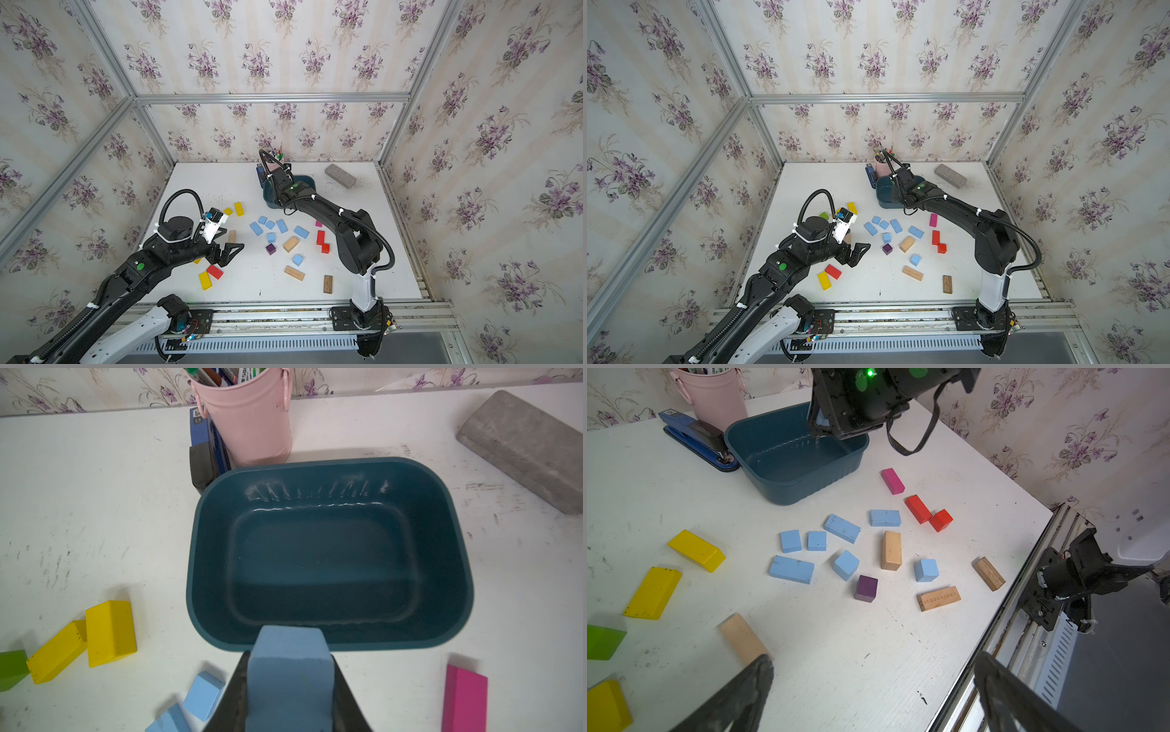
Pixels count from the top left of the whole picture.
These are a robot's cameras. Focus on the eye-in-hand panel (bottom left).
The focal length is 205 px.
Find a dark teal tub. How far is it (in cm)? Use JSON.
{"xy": [347, 468], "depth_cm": 21.1}
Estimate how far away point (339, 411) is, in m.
0.30
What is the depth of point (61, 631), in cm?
23.0
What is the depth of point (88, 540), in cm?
27.5
